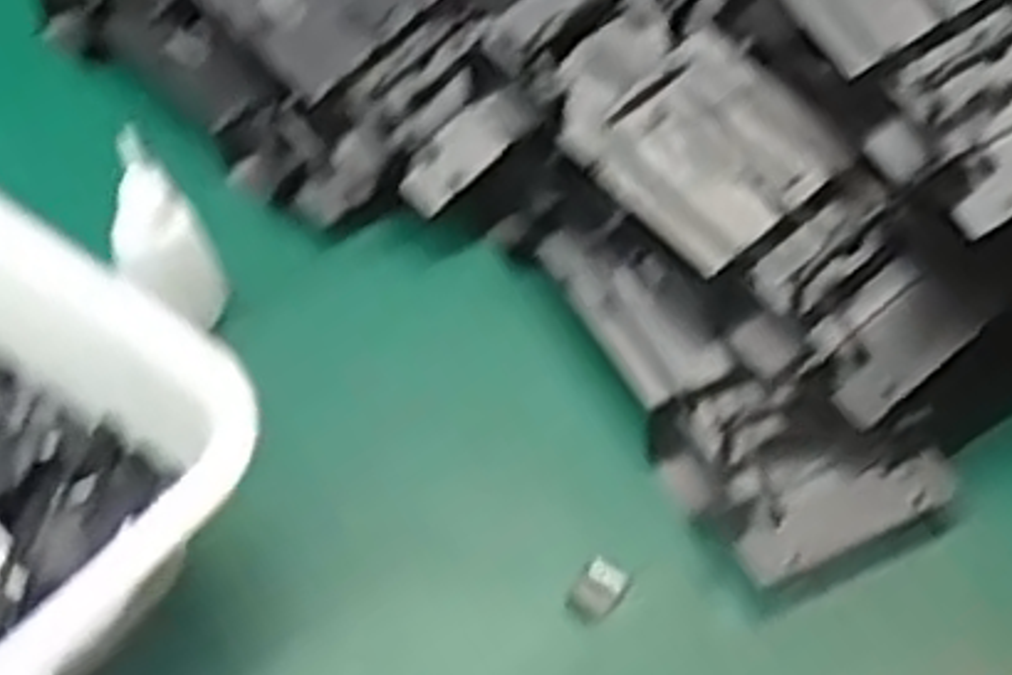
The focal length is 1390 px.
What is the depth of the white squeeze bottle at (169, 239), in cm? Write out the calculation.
Edge pixels: (116, 149), (228, 302)
Physical size ≈ 6.3 cm
Size in pixels = √((228 - 116)² + (302 - 149)²) = 190 px
Distance = focal length × physical size / size in pixels = 1390 × 6.3 / 190 = 46.1 cm
